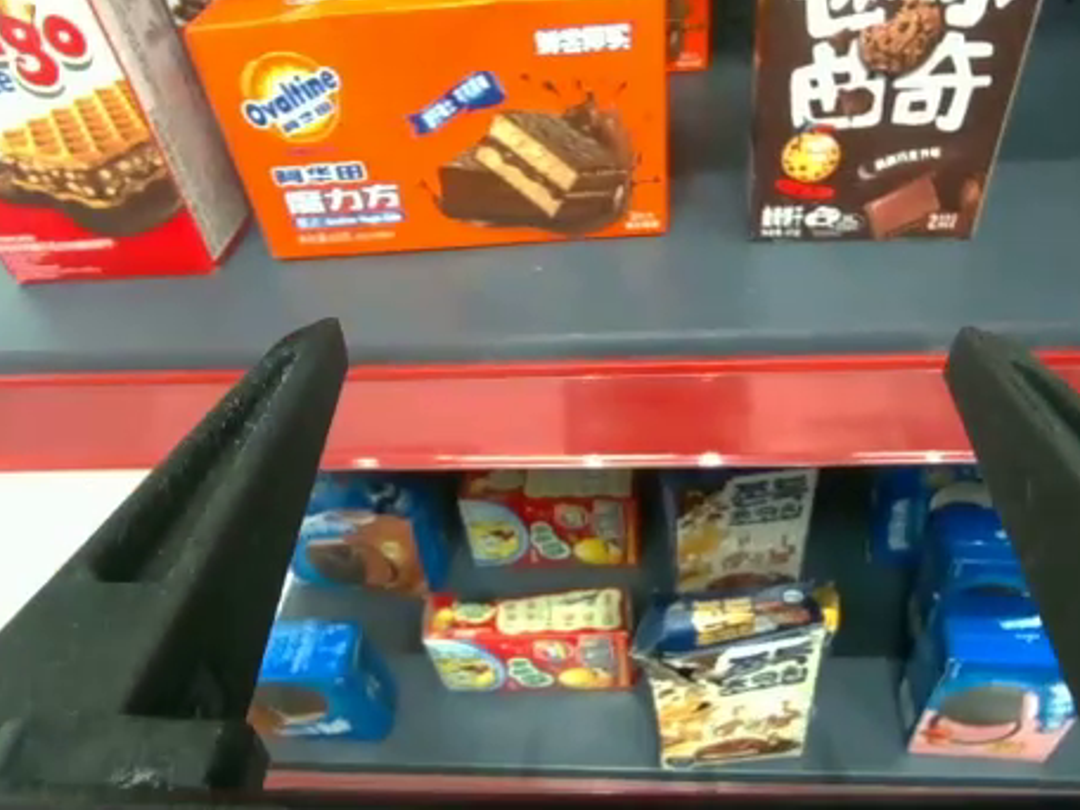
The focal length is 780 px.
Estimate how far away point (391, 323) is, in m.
0.307
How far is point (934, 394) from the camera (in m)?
0.275
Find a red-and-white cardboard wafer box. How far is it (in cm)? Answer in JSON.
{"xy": [41, 112], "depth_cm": 29.9}
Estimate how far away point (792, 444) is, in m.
0.286
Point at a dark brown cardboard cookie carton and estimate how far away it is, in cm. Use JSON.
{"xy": [896, 88], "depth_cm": 27.8}
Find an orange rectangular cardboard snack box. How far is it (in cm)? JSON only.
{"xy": [429, 100], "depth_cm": 29.4}
